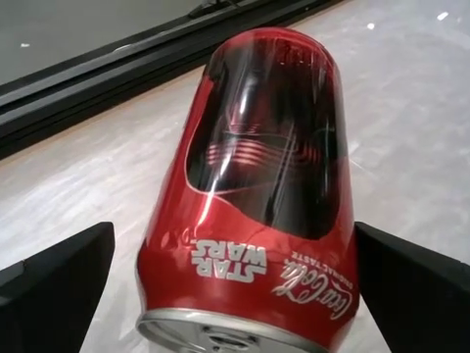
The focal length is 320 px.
my fingertips and the red cola can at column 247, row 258, less than 20 mm apart? (yes/no)

no

